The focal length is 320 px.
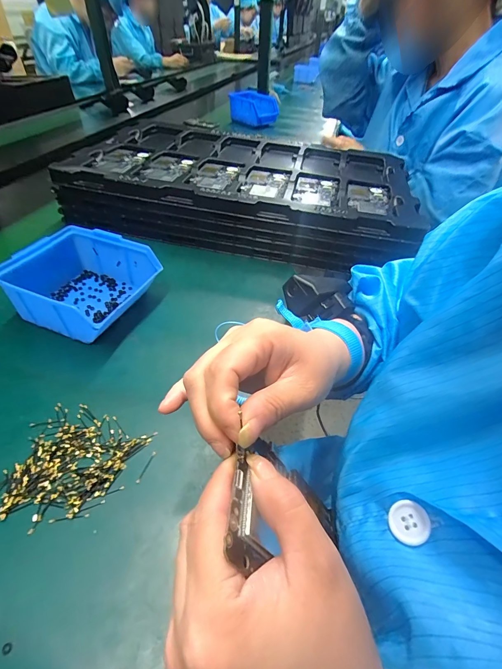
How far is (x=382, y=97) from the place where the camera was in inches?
30.32

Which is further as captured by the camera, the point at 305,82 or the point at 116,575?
the point at 305,82

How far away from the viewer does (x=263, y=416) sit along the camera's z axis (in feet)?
0.518

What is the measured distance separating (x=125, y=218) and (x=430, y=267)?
44.0 cm

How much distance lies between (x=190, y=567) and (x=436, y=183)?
783 mm

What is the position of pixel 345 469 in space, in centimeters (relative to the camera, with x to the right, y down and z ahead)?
(6.1, 8.7, 20.6)

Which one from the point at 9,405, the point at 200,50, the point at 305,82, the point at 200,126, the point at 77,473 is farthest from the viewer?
the point at 200,50

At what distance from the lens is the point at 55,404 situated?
29.7 cm

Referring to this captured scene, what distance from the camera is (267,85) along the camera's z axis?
4.076 ft

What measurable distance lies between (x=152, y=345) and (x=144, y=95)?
1371 mm

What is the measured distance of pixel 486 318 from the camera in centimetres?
16.6

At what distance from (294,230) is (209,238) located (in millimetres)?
132

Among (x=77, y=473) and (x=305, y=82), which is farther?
(x=305, y=82)

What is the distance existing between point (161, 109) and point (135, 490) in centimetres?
133.3

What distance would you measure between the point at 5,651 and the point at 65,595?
0.034 meters

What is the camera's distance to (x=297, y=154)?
2.057 ft

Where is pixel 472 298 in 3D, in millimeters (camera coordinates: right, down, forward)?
(117, -19, 167)

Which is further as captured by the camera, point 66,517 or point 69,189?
point 69,189

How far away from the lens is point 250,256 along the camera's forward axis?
49.1cm

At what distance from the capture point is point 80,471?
0.843ft

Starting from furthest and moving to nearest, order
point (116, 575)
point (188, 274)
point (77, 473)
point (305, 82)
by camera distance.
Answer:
point (305, 82), point (188, 274), point (77, 473), point (116, 575)

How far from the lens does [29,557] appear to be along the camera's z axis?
0.217 metres

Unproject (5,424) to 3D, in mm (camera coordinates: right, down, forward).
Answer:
(-218, 80, 282)
